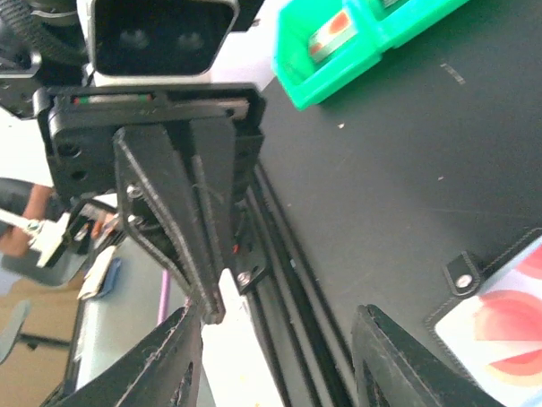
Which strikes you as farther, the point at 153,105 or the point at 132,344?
the point at 132,344

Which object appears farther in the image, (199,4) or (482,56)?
(482,56)

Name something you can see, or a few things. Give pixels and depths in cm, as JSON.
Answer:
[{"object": "red-marked card", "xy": [512, 325], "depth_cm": 20.9}]

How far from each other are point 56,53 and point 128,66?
103mm

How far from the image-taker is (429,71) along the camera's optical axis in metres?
0.360

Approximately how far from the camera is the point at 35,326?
2059mm

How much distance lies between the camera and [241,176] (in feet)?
0.662

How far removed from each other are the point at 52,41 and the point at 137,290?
519 mm

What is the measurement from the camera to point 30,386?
1.881 meters

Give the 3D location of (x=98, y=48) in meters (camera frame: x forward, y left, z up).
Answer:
(0.121, 0.061, 0.054)

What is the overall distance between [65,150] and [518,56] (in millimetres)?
346

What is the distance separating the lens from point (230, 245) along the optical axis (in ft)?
0.450

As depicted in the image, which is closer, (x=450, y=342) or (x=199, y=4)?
(x=199, y=4)

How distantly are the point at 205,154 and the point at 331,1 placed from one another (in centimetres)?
46.3

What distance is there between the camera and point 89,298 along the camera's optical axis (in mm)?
784

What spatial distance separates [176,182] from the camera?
0.135 meters

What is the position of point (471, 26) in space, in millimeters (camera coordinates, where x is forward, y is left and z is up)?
(345, -199, 175)

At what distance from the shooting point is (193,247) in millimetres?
131
